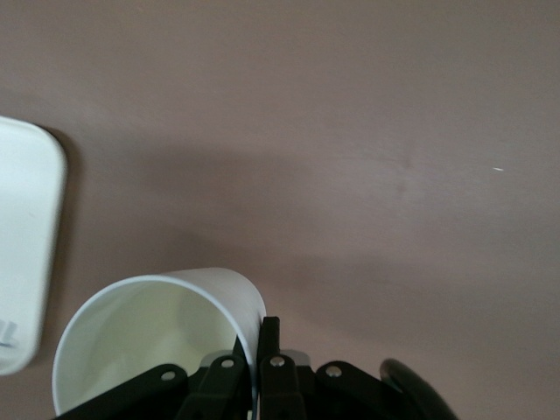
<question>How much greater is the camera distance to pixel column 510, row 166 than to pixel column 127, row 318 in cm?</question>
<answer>From the viewpoint, pixel column 510, row 166 is farther than pixel column 127, row 318 by approximately 10.0 centimetres.</answer>
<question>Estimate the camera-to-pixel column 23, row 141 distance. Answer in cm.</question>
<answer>The distance between the lens and pixel column 23, row 141 is 27.8 centimetres.</answer>
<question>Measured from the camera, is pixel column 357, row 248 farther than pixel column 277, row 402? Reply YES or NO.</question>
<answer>YES.</answer>
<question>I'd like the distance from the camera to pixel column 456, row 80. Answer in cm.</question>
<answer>Along the camera's viewing axis, pixel column 456, row 80 is 27.0 centimetres out.</answer>
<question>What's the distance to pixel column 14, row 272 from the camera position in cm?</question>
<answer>From the lens, pixel column 14, row 272 is about 29.3 centimetres away.</answer>
